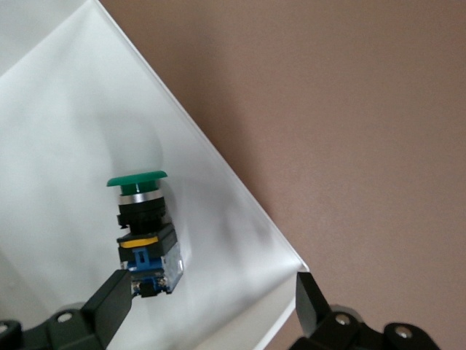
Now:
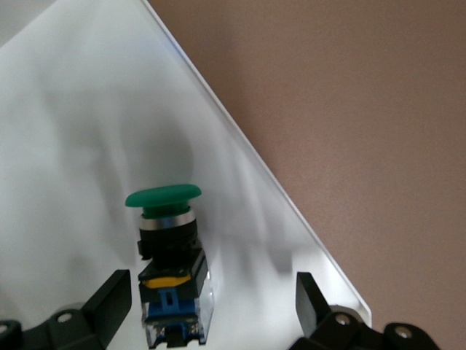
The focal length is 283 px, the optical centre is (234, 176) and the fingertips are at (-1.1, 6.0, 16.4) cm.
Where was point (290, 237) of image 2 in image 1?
[247, 217]
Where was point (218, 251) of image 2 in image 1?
[185, 225]
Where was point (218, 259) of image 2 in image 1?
[185, 233]
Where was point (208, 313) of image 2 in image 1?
[175, 272]
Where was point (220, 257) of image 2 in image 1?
[187, 230]
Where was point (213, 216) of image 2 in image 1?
[180, 197]
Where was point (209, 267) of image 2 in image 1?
[178, 238]
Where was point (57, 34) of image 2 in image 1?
[49, 59]
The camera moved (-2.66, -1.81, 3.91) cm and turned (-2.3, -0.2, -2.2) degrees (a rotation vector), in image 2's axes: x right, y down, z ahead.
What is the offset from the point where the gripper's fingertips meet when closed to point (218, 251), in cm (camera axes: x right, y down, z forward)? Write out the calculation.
Match in image 1: (185, 225)
Lens distortion: small
Without the rotation = (185, 225) rotated by (2.3, 0.2, 2.2) degrees = (185, 211)
Shift in y = 211 - 251 = -40 px
Pixels from centre = 211 - 176 = 35 px
Depth = (focal length * move down - pixels from centre * move ahead) / shift = (283 * (-1.81) - 35 * 3.91) / (-40) = (-512.23 - 136.85) / (-40) = -649.08 / (-40) = 16.2 cm
Right of the camera = (x - centre x) * depth / focal length = (218 - 234) * 16.2 / 283 = -0.9 cm
Down from the camera = (y - centre y) * depth / focal length = (251 - 176) * 16.2 / 283 = 4.3 cm
From the fingertips = (right, down, depth) - fingertips = (-0.9, 4.3, 16.2) - (-1.1, 6.0, 16.4) = (0.2, -1.7, -0.2) cm
If I closed now, would that point be between the fingertips? maybe
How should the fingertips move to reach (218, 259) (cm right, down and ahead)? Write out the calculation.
Match in image 1: (185, 233)
Lens distortion: small
Without the rotation = (185, 233) rotated by (2.3, 0.2, 2.2) degrees = (184, 219)
Shift in y = 219 - 259 = -40 px
Pixels from centre = 219 - 176 = 43 px
Depth = (focal length * move down - pixels from centre * move ahead) / shift = (283 * (-1.81) - 43 * 3.91) / (-40) = (-512.23 - 168.13) / (-40) = -680.36 / (-40) = 17.0 cm
Right of the camera = (x - centre x) * depth / focal length = (218 - 234) * 17.0 / 283 = -1.0 cm
Down from the camera = (y - centre y) * depth / focal length = (259 - 176) * 17.0 / 283 = 5.0 cm
From the fingertips = (right, down, depth) - fingertips = (-1.0, 5.0, 17.0) - (-1.1, 6.0, 16.4) = (0.1, -1.0, 0.6) cm
If I closed now, would that point be between the fingertips? maybe
